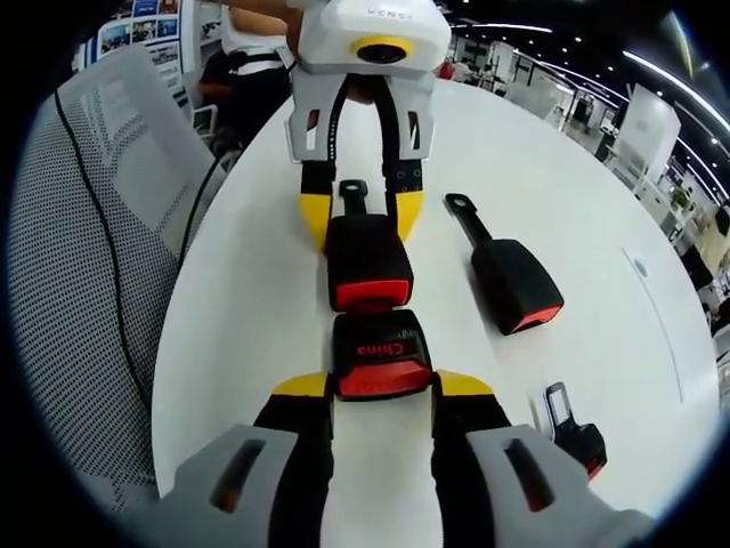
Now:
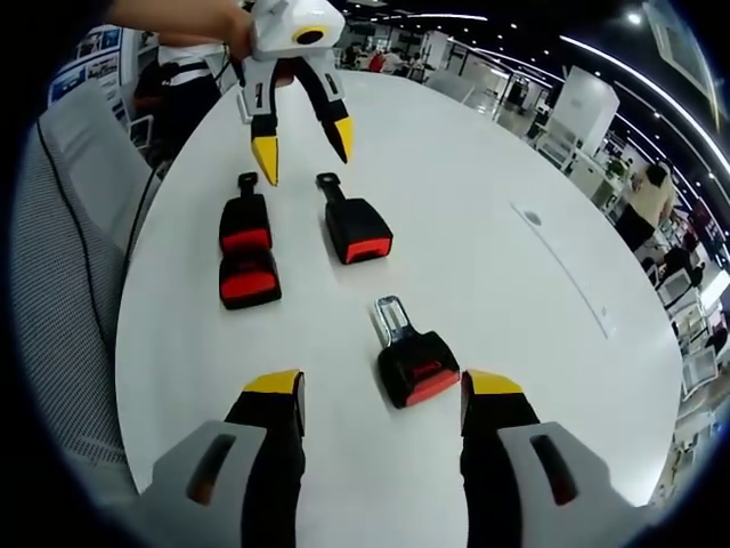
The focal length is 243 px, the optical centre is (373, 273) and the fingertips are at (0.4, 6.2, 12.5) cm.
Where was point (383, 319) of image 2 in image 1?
[547, 410]
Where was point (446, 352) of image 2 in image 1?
[602, 446]
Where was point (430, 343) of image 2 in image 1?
[590, 438]
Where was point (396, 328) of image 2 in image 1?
[561, 422]
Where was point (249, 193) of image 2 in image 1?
[358, 208]
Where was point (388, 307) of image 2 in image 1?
[554, 397]
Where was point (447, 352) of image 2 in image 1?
[603, 446]
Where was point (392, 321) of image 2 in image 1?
[558, 414]
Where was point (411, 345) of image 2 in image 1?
[572, 441]
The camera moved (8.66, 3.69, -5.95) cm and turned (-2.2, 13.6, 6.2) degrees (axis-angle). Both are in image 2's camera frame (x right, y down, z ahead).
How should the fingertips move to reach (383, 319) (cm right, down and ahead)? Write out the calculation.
In image 1: (547, 410)
Lens distortion: too large to triangulate
Estimated depth ≈ 19.7 cm
Right of the camera = (x - centre x) · depth / focal length = (383 - 373) · 19.7 / 243 = 0.8 cm
Down from the camera = (y - centre y) · depth / focal length = (319 - 273) · 19.7 / 243 = 3.7 cm
From the fingertips = (right, down, depth) - fingertips = (0.8, 3.7, 19.7) - (0.4, 6.2, 12.5) = (0.4, -2.5, 7.2) cm
If I closed now, would that point be between the fingertips? no
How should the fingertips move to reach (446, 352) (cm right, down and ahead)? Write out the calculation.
In image 1: (602, 446)
Lens distortion: too large to triangulate
Estimated depth ≈ 16.5 cm
Right of the camera ≈ 5.3 cm
Down from the camera ≈ 5.7 cm
From the fingertips = (right, down, depth) - fingertips = (5.3, 5.7, 16.5) - (0.4, 6.2, 12.5) = (4.9, -0.5, 4.0) cm
If I closed now, would that point be between the fingertips? no
